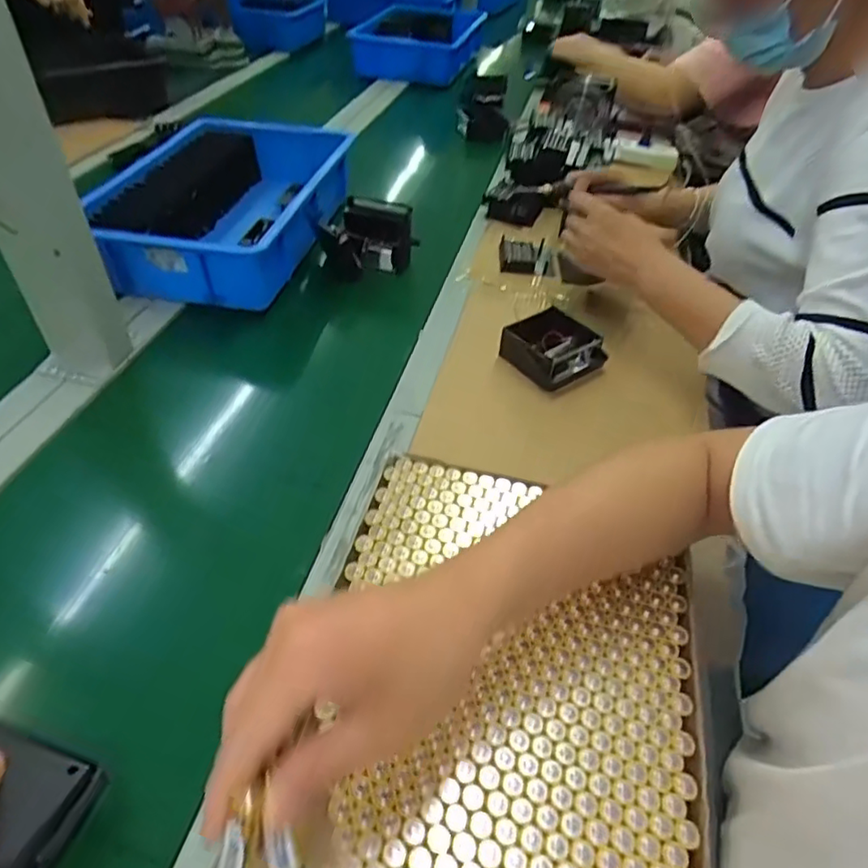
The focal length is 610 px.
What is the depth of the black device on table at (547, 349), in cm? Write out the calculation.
Endpoints: (516, 321), (586, 376)
True span ~ 10.4 cm
Span in the image = sqrt((586 - 516)**2 + (376 - 321)**2) = 89 px
Distance = focal length * true span / span in the image = 610 * 10.4 / 89 = 71.3 cm
